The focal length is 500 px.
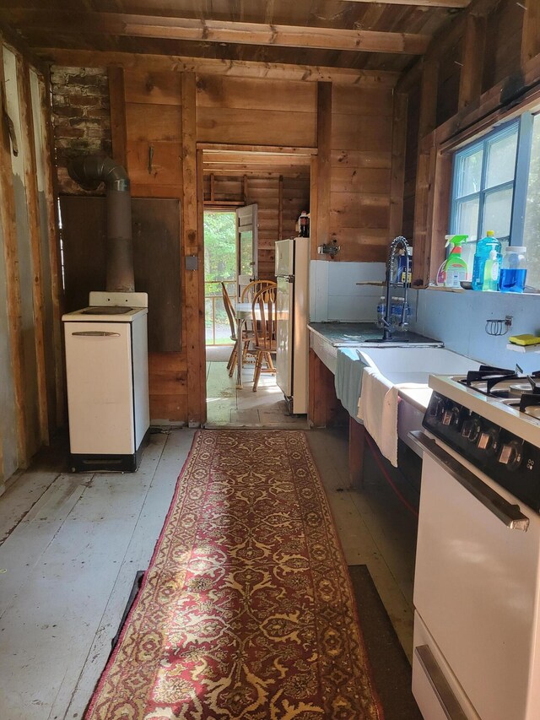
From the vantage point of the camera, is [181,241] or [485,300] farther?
[181,241]

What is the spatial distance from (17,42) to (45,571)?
2.89 m

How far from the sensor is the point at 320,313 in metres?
3.72

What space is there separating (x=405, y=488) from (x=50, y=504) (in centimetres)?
194

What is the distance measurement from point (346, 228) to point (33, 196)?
2.11 m

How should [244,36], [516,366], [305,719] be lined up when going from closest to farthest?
[305,719]
[516,366]
[244,36]

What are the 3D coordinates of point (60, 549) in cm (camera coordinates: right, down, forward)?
(-92, 83, 217)

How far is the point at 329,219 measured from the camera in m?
3.63

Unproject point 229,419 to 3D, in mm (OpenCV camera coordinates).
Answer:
(-325, 479, 4027)

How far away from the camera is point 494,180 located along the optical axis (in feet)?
7.95

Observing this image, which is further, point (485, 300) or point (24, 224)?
point (24, 224)

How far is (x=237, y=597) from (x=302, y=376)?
7.25 ft

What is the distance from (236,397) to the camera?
15.5ft

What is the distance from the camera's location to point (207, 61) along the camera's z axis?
11.0ft

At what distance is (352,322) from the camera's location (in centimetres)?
372

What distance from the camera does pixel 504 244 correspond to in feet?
7.33

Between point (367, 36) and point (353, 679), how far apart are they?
3.23 meters

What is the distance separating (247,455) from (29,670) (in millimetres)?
1858

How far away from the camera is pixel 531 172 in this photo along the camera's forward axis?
2111 mm

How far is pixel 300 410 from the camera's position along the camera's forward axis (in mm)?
3949

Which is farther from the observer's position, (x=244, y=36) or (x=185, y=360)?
(x=185, y=360)

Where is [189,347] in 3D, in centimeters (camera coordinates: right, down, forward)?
(-60, -9, 371)

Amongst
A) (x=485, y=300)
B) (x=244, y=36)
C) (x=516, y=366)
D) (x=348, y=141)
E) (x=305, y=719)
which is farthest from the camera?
(x=348, y=141)
